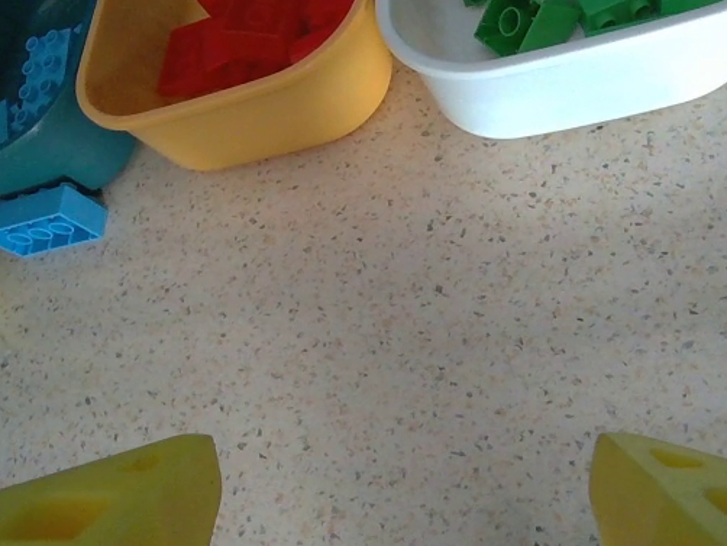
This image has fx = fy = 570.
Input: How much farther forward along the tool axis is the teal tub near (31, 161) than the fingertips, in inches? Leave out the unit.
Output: 8.8
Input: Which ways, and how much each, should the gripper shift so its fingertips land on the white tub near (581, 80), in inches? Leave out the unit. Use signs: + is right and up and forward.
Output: +2.6, +1.4, +5.8
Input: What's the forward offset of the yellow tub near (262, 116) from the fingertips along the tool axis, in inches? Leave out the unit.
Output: 7.7
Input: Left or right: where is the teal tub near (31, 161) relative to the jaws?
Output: left
